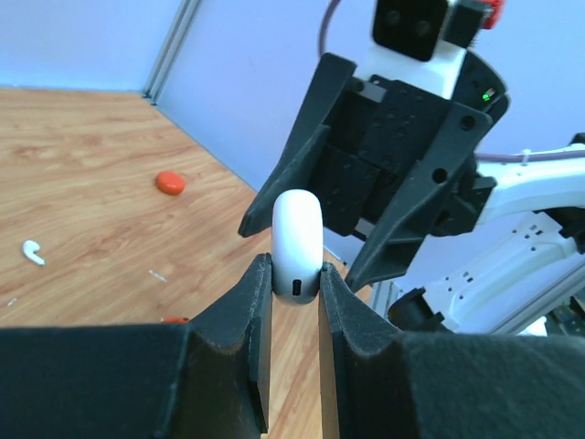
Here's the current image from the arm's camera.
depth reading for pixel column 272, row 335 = 7.2 cm.
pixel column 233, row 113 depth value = 87.4 cm.
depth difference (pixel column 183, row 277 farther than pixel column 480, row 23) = 30.5 cm.
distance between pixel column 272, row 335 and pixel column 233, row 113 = 86.6 cm.
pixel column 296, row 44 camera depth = 77.8 cm.
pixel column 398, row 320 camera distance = 53.0 cm.
